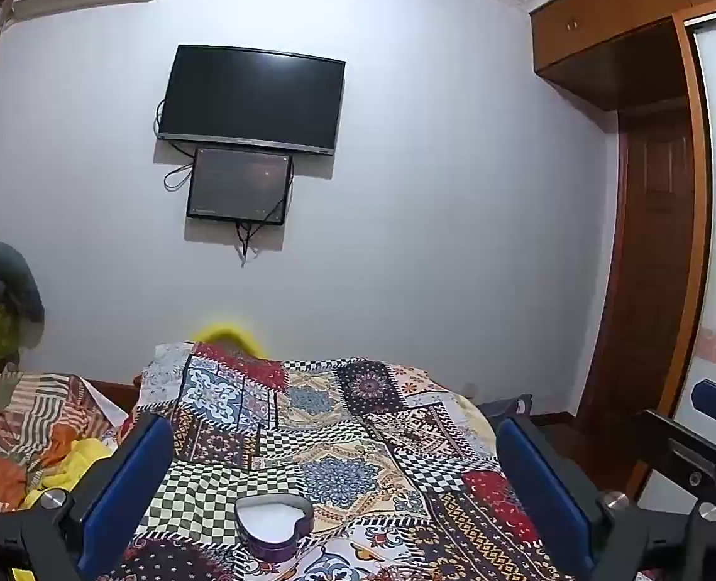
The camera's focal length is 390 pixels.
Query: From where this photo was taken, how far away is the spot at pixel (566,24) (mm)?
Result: 1433 mm
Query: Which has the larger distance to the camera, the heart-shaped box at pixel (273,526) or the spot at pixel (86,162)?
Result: The spot at pixel (86,162)
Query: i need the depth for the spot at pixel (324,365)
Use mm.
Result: 1081 mm
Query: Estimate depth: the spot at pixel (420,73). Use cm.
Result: 161.9 cm
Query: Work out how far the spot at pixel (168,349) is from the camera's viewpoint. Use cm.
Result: 85.1 cm
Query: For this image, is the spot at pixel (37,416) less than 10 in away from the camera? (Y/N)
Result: N
